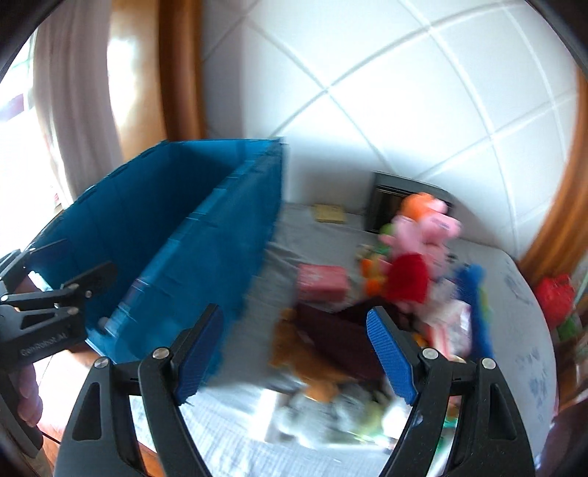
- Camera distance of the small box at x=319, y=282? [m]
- About 0.510 meters.
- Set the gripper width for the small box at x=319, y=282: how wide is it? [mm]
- About 119 millimeters.
